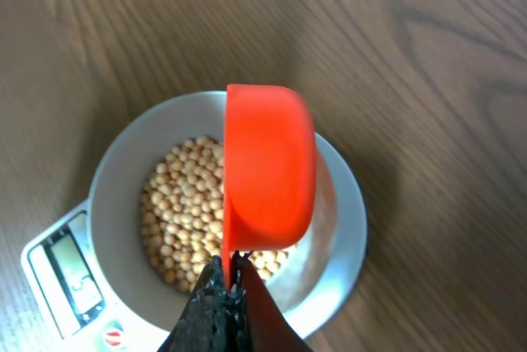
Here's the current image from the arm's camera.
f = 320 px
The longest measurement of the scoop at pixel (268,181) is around 5.3 cm.
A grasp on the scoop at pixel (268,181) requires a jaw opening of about 2.7 cm.
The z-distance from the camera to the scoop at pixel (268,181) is 9.1 cm.
